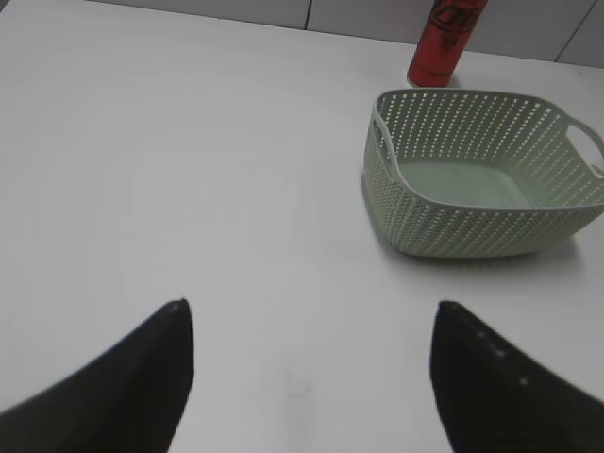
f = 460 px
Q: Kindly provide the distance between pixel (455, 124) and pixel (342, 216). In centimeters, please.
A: 15.9 centimetres.
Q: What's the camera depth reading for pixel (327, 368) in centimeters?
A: 35.7 centimetres.
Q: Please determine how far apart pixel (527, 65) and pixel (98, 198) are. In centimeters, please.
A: 63.2 centimetres.
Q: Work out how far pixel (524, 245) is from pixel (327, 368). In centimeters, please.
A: 20.6 centimetres.
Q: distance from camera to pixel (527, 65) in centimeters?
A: 70.9 centimetres.
